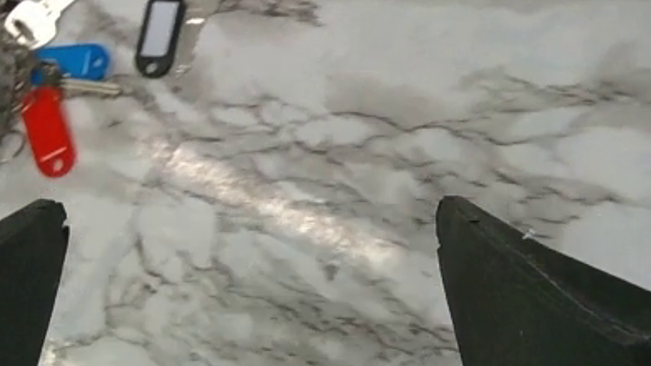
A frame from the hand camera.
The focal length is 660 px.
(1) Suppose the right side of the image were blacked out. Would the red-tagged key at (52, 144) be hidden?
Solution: no
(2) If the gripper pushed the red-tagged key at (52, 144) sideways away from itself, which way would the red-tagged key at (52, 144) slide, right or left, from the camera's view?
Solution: left
